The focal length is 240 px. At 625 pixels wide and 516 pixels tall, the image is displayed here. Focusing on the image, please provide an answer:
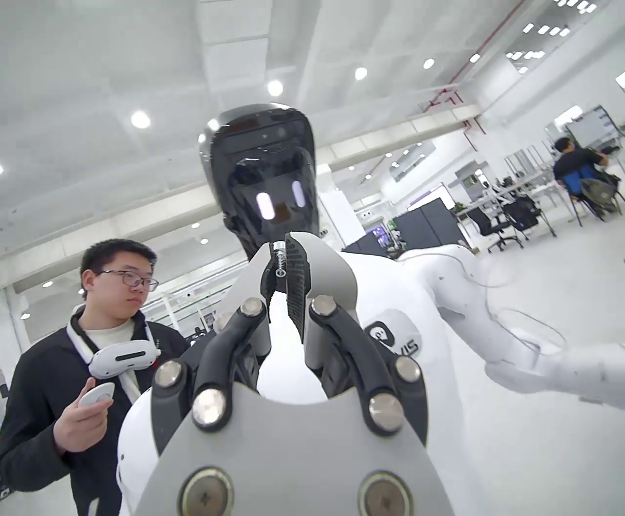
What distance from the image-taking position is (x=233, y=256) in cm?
617.6

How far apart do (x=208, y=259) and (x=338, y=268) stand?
624.3 cm

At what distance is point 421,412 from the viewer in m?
0.060

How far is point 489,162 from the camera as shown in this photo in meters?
5.715

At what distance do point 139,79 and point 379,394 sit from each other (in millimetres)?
4179

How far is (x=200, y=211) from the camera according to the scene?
4.759 metres

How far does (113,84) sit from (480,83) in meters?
7.997

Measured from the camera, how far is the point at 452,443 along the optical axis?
0.869ft

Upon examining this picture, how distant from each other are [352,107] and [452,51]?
2376 millimetres

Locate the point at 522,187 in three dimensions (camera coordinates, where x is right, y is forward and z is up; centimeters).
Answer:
(387.0, 370.1, 108.1)

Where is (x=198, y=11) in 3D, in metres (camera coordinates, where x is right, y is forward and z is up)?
(-1.129, 2.524, 2.766)

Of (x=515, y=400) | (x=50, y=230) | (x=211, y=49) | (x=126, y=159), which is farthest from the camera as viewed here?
(x=50, y=230)

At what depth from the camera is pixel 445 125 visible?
5.944 m

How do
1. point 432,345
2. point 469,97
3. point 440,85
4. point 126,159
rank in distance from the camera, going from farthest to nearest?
point 469,97 → point 440,85 → point 126,159 → point 432,345

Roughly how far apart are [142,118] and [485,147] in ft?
25.375

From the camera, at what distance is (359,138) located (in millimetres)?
5808

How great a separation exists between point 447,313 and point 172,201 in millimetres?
5213

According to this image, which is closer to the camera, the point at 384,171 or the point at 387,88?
the point at 387,88

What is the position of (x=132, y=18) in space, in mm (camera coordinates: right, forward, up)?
(-1782, 2318, 2528)

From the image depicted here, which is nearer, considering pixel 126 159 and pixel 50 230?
pixel 126 159

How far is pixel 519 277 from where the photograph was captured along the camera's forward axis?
9.032 feet

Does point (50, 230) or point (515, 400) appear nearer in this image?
point (515, 400)

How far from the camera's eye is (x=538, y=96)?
177.50 inches
